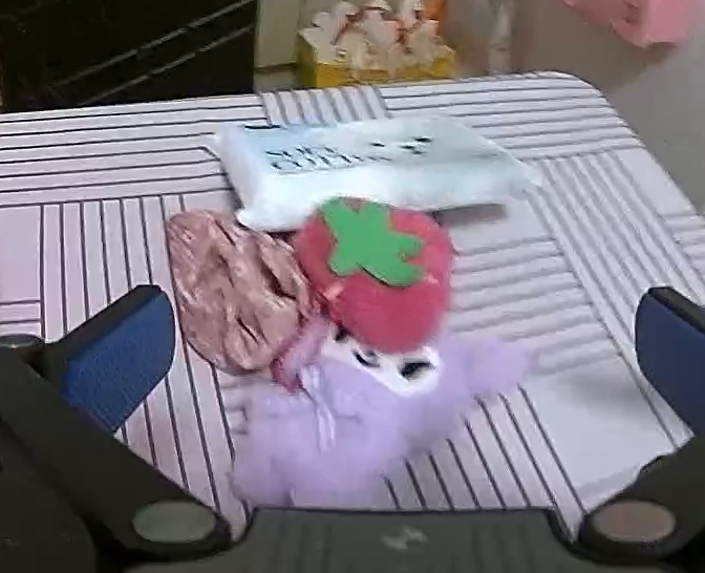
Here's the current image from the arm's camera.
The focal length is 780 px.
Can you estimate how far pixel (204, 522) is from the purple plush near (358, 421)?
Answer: About 22.1 centimetres, straight-line.
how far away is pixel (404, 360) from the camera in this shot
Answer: Somewhere near 29.6 centimetres.
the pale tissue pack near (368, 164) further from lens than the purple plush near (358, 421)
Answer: Yes.
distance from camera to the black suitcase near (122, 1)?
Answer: It's roughly 87.0 centimetres from the lens.
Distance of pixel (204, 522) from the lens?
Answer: Roughly 6.7 centimetres.
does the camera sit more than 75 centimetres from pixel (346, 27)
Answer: Yes.
